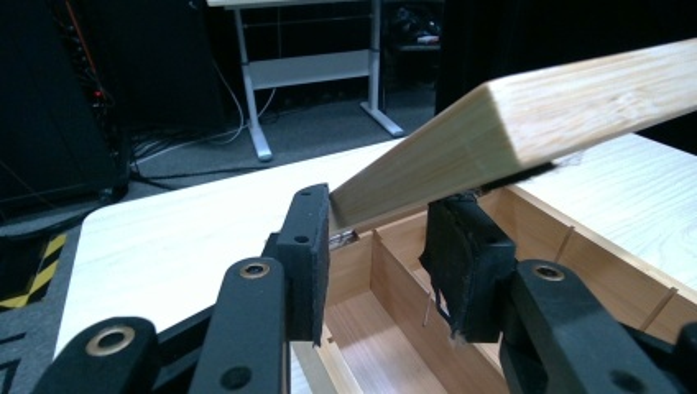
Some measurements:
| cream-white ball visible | No |
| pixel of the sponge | Not in view |
| Euclidean distance the lid at 526,123 to the spot at 0,268 | 66.7 inches |
